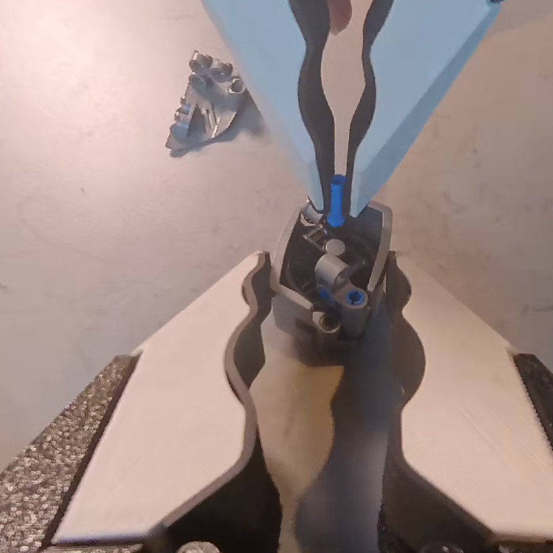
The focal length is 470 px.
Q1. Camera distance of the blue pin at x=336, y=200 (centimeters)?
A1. The depth is 13.5 cm.

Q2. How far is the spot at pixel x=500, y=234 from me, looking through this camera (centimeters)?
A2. Roughly 17.0 cm.

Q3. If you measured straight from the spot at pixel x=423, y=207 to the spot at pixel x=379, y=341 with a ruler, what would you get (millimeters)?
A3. 57 mm or so.

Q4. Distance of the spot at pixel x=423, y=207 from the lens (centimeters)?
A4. 17.7 cm or so.

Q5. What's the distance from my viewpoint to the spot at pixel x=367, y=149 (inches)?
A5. It's about 4.6 in away.

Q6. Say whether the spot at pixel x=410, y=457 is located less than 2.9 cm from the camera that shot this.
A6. no

